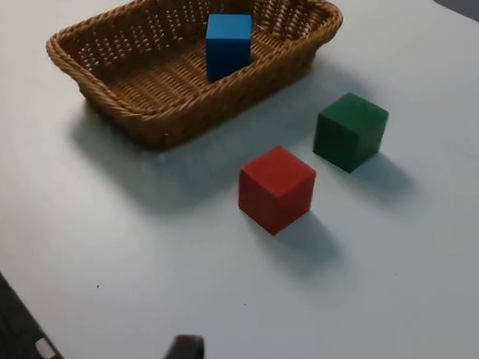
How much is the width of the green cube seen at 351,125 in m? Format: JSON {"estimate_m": 0.072}
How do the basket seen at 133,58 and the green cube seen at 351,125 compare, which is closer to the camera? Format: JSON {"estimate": "green cube"}
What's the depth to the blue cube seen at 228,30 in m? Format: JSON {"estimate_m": 0.625}
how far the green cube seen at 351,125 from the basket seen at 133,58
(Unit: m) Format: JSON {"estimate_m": 0.291}
